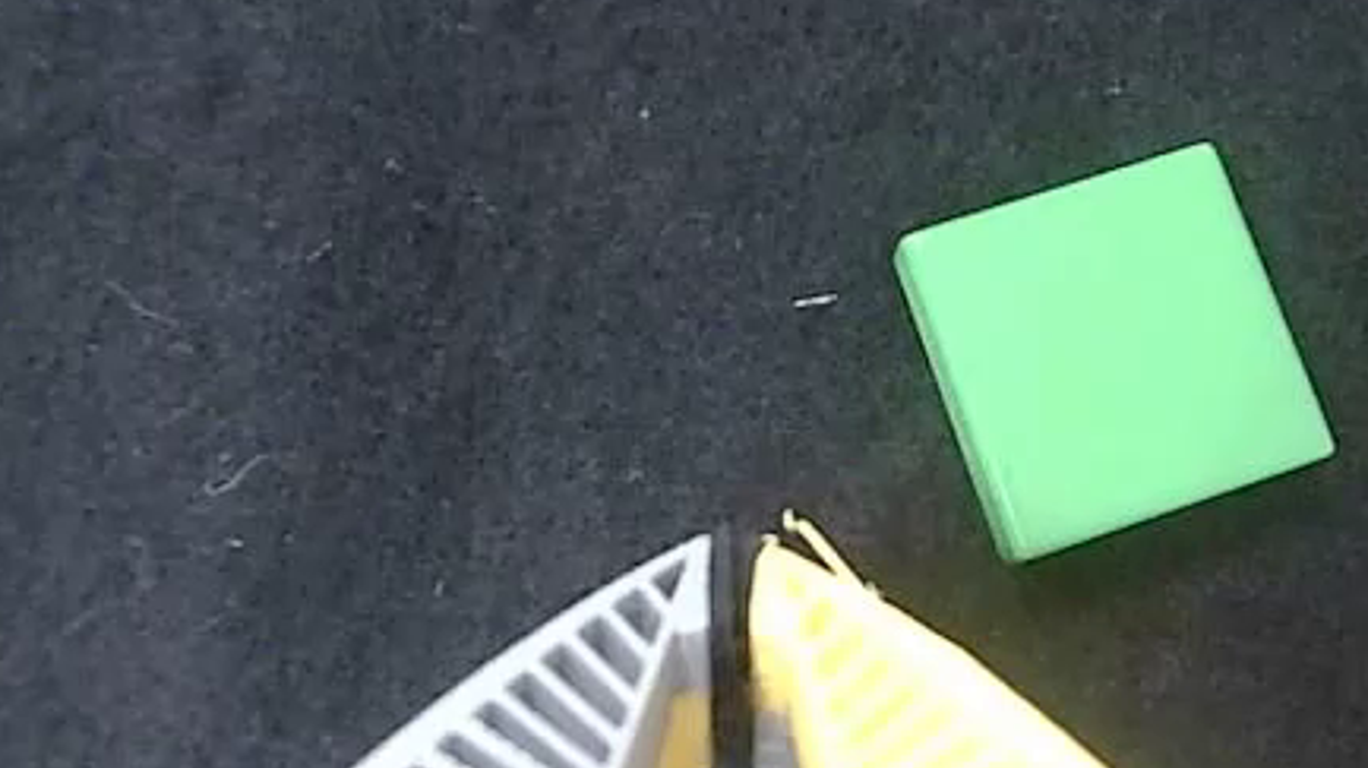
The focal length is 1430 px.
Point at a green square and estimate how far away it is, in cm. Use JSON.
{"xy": [1113, 346], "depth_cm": 14.5}
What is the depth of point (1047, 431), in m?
0.143
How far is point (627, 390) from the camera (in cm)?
15.0
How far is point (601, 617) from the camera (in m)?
0.115
